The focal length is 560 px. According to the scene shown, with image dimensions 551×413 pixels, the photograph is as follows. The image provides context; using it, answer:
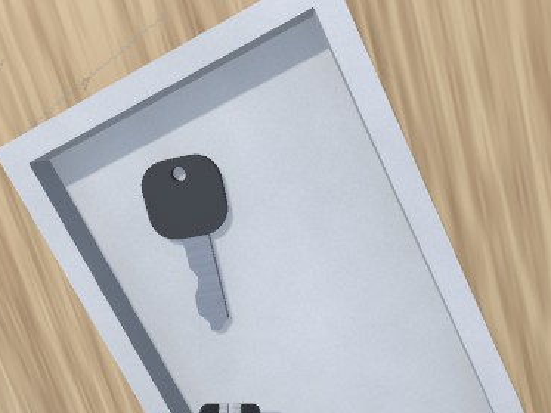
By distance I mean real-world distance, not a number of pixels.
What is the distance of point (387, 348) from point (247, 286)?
4.2 centimetres

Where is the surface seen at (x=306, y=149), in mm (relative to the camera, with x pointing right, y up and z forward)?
(8, 14, 147)

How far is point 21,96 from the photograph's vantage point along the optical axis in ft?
0.50

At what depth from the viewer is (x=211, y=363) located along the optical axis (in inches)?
6.23

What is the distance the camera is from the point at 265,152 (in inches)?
5.81

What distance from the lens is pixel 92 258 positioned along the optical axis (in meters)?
0.15

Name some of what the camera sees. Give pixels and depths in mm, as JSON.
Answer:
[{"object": "tray", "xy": [287, 273], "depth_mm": 152}, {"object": "key", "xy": [191, 221], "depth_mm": 149}]

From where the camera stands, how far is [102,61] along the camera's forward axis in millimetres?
150

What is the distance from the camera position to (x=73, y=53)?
15.1 cm

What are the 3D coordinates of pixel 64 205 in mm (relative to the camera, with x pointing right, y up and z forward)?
(-56, 0, 148)

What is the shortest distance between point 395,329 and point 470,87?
0.07 m

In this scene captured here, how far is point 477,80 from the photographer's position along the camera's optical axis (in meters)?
0.14

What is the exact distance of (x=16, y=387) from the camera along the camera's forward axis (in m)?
0.17
